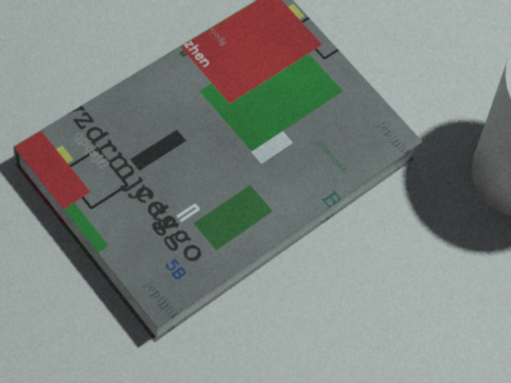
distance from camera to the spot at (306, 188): 28.7 inches
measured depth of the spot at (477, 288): 29.2 inches
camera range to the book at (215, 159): 28.7 inches
